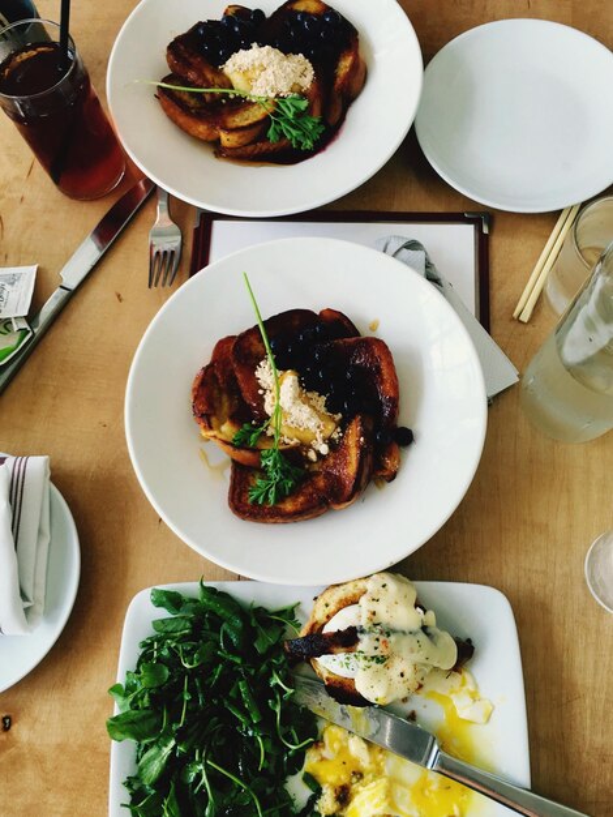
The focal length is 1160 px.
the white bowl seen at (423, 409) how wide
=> 24.4 centimetres.
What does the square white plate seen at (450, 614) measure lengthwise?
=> 26.7 centimetres.
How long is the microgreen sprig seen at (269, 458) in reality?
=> 15.2 centimetres.
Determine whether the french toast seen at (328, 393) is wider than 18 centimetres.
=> No.
